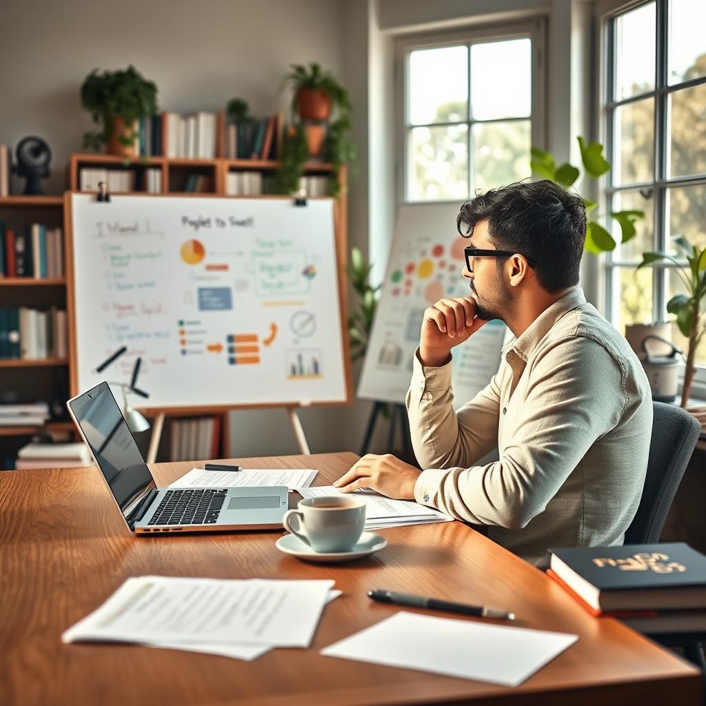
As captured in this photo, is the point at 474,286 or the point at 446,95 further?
the point at 446,95

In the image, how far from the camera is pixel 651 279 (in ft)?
11.1

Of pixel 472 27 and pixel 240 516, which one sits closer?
pixel 240 516

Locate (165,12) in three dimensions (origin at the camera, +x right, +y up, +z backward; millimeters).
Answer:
(-953, 1725, -4309)

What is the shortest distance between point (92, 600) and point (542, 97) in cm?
346

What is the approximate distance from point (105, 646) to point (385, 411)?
330 cm

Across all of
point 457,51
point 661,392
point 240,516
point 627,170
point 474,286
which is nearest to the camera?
point 240,516

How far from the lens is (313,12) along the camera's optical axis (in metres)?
4.46

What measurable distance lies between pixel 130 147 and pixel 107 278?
0.85 meters

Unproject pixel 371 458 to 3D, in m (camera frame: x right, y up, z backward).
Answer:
(0.04, -0.20, -1.63)

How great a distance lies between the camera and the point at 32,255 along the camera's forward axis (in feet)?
13.2

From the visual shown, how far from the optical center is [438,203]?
379 cm

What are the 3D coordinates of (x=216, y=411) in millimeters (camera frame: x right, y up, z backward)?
(-626, -270, -3889)

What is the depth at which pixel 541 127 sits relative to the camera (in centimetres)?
397

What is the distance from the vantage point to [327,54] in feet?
14.7

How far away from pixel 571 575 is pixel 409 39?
3.69 m

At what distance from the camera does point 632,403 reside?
1491mm

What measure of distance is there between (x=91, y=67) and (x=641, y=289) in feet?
9.35

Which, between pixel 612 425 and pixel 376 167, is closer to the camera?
pixel 612 425

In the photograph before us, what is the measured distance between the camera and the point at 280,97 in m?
4.45

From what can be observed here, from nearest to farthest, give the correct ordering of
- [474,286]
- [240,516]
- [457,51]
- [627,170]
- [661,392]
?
1. [240,516]
2. [474,286]
3. [661,392]
4. [627,170]
5. [457,51]

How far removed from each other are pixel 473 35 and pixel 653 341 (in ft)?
6.58

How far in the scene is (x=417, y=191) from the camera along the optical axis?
4402mm
